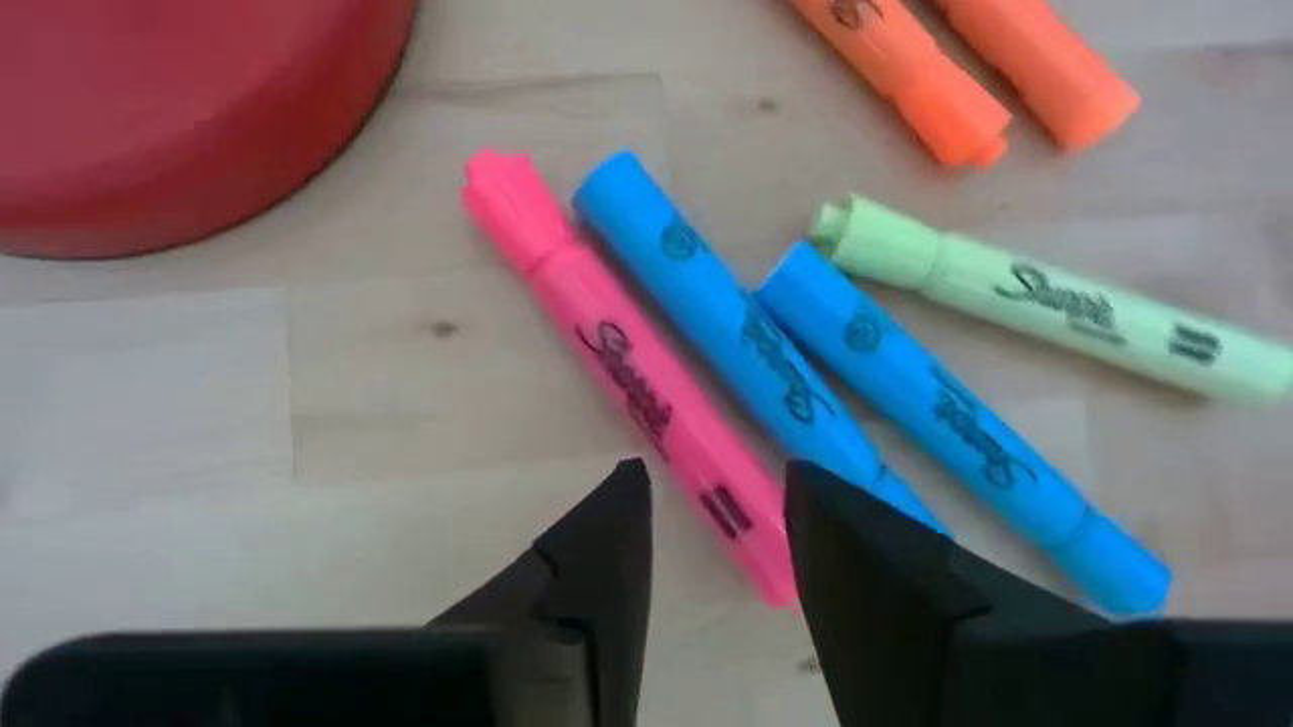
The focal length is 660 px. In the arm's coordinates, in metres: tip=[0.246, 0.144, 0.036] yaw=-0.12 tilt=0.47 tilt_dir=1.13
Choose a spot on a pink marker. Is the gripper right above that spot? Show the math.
Pink marker: pixel (631, 362)
Spot straight below the gripper: (670, 472)
Gap right in the picture ≈ -0.009 m
Gap up in the picture ≈ 0.025 m
Picture right, in the arm's axes = (cos(yaw), sin(yaw)) = (cos(-0.12), sin(-0.12)) = (0.993, -0.120)
Picture up, in the arm's axes = (-sin(yaw), cos(yaw)) = (0.120, 0.993)
Move = gap right × picture right + gap up × picture up = -0.009 × (0.993, -0.120) + 0.025 × (0.120, 0.993) = (-0.006, 0.026) m
New position = tip + move = (0.246, 0.144) + (-0.006, 0.026) = (0.240, 0.170) m
Length of the move = √((-0.006)² + 0.026²) = 0.027 m
Lined up (within 0.02 m)? 0.027 ≥ 0.02, so no
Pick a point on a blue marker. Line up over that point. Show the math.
Blue marker: pixel (829, 314)
Spot straight below the gripper: (670, 472)
Gap right in the picture ≈ 0.038 m
Gap up in the picture ≈ 0.037 m
Picture right, in the arm's axes = (cos(yaw), sin(yaw)) = (cos(-0.12), sin(-0.12)) = (0.993, -0.120)
Picture up, in the arm's axes = (-sin(yaw), cos(yaw)) = (0.120, 0.993)
Move = gap right × picture right + gap up × picture up = 0.038 × (0.993, -0.120) + 0.037 × (0.120, 0.993) = (0.042, 0.032) m
New position = tip + move = (0.246, 0.144) + (0.042, 0.032) = (0.288, 0.176) m
Length of the move = √(0.042² + 0.032²) = 0.053 m
Lined up before moving (within 0.02 m)? 0.053 ≥ 0.02, so no
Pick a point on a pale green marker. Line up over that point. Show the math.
Pale green marker: pixel (1178, 346)
Spot straight below the gripper: (670, 472)
Gap right in the picture ≈ 0.131 m
Gap up in the picture ≈ 0.031 m
Picture right, in the arm's axes = (cos(yaw), sin(yaw)) = (cos(-0.12), sin(-0.12)) = (0.993, -0.120)
Picture up, in the arm's axes = (-sin(yaw), cos(yaw)) = (0.120, 0.993)
Move = gap right × picture right + gap up × picture up = 0.131 × (0.993, -0.120) + 0.031 × (0.120, 0.993) = (0.134, 0.015) m
New position = tip + move = (0.246, 0.144) + (0.134, 0.015) = (0.380, 0.159) m
Length of the move = √(0.134² + 0.015²) = 0.135 m
Lined up before moving (within 0.02 m)? 0.135 ≥ 0.02, so no
